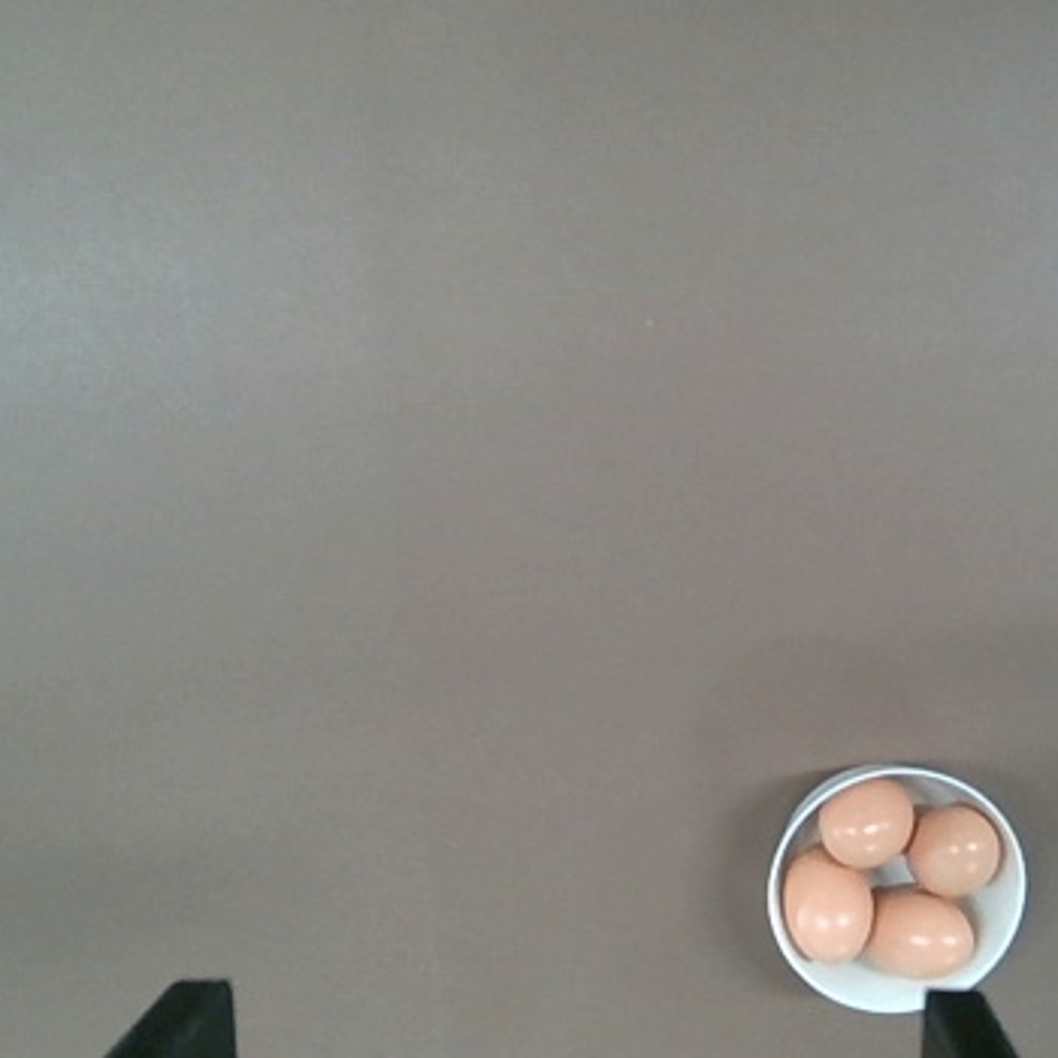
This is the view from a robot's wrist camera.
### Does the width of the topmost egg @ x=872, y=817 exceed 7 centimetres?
no

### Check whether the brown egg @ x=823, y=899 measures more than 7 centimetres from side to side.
no

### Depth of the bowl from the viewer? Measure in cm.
54.2 centimetres

